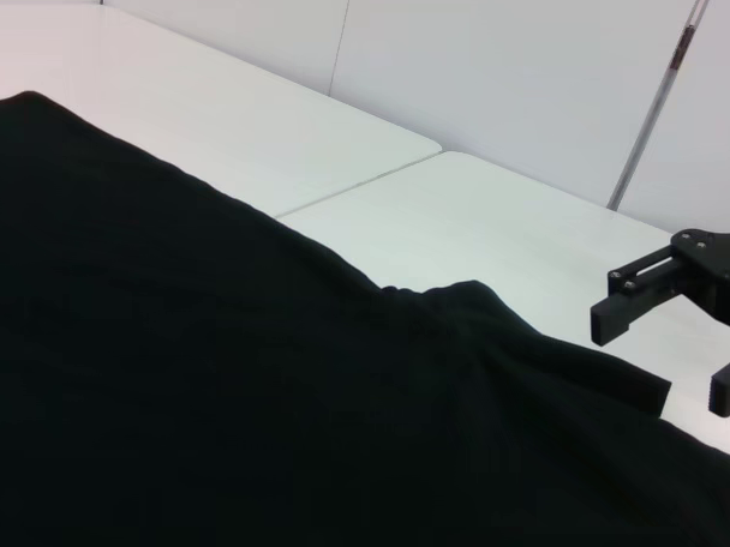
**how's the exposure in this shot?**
The background is bright, but the cloth is so dark that most of its folds and texture are lost.

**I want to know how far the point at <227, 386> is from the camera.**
About 15.0 in.

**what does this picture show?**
A large piece of black fabric spread over white tabletops, with white panels behind and black gripper fingers at the right edge.

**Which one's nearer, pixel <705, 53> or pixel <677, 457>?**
Pixel <677, 457>.

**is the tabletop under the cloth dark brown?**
No, the tabletop is white.

